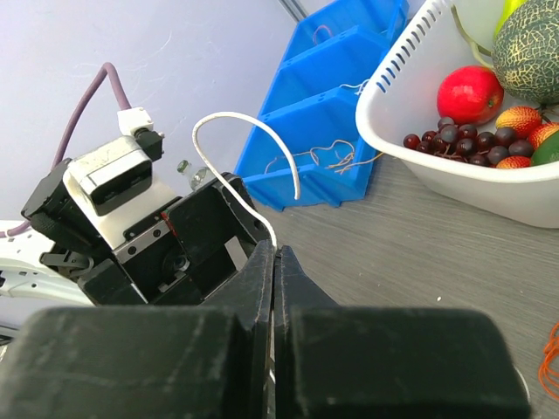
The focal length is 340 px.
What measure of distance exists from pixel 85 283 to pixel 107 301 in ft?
0.06

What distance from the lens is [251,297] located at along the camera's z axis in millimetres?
86

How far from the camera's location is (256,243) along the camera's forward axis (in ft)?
0.84

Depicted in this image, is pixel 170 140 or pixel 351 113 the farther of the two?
pixel 170 140

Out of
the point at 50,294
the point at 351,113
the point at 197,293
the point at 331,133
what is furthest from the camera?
the point at 331,133

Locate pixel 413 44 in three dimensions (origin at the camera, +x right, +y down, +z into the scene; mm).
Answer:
(172, -213, 439)

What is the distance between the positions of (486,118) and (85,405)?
0.51 metres

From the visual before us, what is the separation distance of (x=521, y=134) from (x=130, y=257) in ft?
1.30

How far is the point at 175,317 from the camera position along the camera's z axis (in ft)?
0.11

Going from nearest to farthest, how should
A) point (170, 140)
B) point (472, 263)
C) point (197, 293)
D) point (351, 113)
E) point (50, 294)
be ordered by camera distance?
point (197, 293), point (472, 263), point (50, 294), point (351, 113), point (170, 140)

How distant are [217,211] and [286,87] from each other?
1.791 ft

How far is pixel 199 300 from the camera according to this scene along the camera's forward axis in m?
0.27

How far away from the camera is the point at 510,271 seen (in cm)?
36.1

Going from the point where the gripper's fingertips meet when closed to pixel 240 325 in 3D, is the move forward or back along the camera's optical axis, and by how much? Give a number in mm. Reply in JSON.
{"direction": "back", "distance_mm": 107}

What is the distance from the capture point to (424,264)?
42.8 centimetres

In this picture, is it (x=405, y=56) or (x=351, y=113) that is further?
(x=351, y=113)

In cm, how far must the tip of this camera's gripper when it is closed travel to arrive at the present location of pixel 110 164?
11.8

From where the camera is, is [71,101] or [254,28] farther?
[254,28]

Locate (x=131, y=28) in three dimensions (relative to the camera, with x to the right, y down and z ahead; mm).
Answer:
(-316, -382, 715)

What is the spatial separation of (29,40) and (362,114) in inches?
24.97

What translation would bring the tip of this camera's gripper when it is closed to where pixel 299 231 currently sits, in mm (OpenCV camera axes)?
(35, 22, 459)

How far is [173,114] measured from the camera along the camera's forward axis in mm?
806

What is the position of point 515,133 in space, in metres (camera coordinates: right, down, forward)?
(0.246, -0.080, 0.355)

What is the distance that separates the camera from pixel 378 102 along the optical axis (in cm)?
43.0

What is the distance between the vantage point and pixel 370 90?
429 millimetres

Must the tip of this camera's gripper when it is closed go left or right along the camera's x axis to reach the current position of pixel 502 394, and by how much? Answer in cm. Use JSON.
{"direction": "right", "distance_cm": 2.2}

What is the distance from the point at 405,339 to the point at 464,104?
1.565 feet
